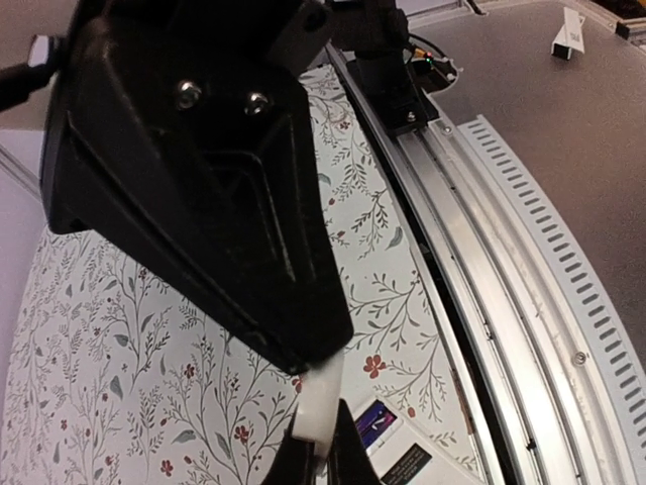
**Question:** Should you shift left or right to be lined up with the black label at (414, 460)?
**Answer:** right

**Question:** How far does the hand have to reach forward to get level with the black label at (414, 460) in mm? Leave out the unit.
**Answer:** 52

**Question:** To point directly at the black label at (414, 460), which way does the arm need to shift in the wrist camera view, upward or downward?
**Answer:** down

